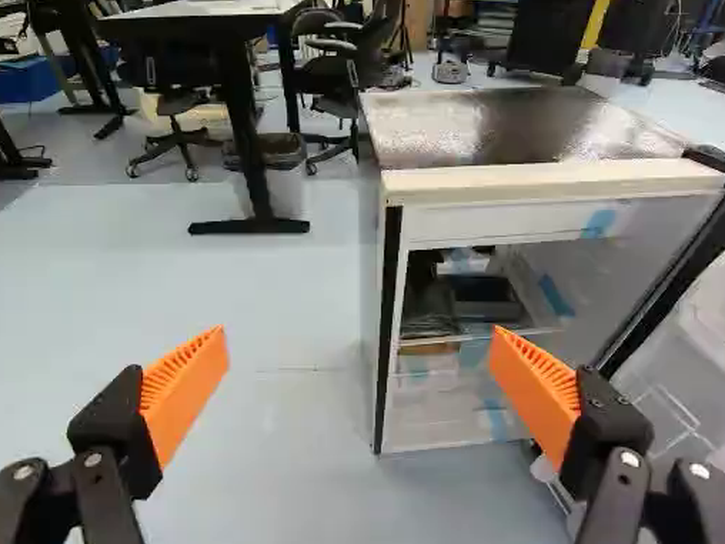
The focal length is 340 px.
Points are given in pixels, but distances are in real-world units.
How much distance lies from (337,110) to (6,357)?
1.62 m

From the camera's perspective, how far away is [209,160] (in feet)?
7.12

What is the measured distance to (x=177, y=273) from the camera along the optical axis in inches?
55.35

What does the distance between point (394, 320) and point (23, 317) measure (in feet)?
4.88

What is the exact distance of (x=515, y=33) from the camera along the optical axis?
3428 millimetres

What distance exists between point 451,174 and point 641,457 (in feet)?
1.12

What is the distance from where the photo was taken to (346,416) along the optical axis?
98.2 cm

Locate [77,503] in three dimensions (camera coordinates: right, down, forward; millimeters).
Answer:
(-77, 63, 92)

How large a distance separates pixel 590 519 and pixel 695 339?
51.5 cm

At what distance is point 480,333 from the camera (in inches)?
29.06

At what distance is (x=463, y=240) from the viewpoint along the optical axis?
0.49 meters

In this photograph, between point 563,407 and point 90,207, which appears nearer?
point 563,407

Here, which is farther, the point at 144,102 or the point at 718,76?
the point at 718,76

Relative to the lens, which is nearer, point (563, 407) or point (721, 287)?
point (563, 407)

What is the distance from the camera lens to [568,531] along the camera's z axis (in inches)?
31.08

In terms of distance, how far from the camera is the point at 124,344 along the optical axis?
3.790ft

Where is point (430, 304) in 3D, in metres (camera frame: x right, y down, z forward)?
(0.154, 0.074, 0.779)

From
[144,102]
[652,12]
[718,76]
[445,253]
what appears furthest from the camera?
[718,76]

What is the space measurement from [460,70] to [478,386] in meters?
3.58

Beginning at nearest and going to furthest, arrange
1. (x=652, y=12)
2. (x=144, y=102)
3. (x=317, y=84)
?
(x=317, y=84)
(x=144, y=102)
(x=652, y=12)

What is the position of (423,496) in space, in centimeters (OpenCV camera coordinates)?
(14.7, 54.3, 84.5)

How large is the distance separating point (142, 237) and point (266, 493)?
1296 millimetres

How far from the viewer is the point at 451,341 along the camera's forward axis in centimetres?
72.7
